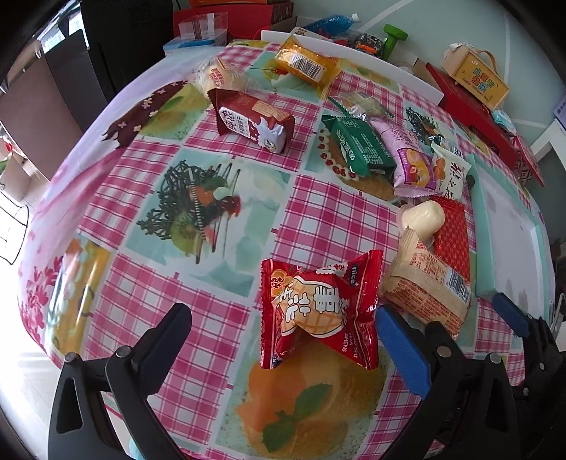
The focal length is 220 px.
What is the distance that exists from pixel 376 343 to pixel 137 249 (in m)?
0.187

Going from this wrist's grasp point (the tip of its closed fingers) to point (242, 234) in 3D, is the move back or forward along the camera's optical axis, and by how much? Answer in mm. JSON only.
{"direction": "forward", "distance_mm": 37}

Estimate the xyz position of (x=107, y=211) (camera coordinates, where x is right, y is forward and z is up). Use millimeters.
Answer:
(-168, 158, 31)

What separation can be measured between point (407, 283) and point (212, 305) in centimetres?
14.4

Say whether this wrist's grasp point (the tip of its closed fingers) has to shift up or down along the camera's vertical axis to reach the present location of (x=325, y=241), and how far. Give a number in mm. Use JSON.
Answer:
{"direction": "up", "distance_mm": 36}

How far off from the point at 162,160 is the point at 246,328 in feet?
0.584

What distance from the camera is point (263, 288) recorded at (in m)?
0.150

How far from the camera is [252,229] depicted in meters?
0.170

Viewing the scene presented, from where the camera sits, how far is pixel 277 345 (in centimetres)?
11.4

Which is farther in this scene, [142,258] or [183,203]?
[183,203]

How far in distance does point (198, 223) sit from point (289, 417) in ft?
0.548

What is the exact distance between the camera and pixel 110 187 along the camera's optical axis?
167 millimetres

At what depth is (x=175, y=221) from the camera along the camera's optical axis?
16.5cm

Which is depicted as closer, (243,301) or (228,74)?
(243,301)

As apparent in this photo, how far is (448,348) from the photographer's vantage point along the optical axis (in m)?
0.062

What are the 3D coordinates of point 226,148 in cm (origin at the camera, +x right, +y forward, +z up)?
(-5.5, 19.6, 9.4)

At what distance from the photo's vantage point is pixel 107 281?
13.7 centimetres

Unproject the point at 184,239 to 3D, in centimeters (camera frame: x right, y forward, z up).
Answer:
(-7.8, 16.1, 0.4)

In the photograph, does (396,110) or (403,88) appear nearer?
(396,110)

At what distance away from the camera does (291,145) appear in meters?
0.204

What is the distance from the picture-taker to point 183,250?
6.21 inches

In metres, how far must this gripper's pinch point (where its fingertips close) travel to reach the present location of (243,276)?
0.040

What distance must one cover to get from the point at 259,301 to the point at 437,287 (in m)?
0.137

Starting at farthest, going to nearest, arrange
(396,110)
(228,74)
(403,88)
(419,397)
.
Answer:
(403,88)
(396,110)
(228,74)
(419,397)

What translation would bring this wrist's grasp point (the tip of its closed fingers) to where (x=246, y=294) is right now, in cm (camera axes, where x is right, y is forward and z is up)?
(-2.6, 2.2, -0.2)

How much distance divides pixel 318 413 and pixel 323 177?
0.658ft

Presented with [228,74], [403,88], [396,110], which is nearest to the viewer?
[228,74]
